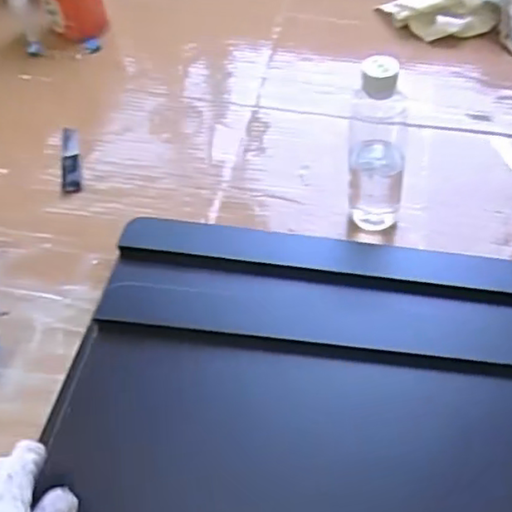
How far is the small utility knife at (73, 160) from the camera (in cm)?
71.1
